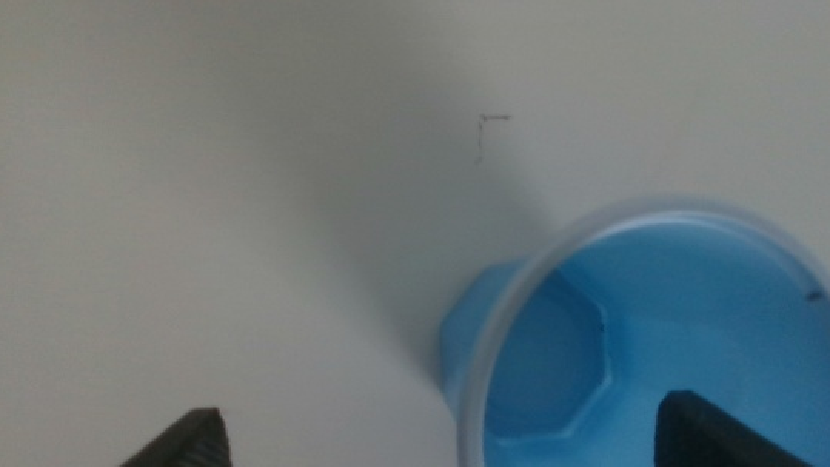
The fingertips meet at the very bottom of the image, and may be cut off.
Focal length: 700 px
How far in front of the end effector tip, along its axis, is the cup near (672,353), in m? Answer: 0.049 m forward.
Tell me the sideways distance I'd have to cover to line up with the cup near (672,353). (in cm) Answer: Something like 5.5 cm right.
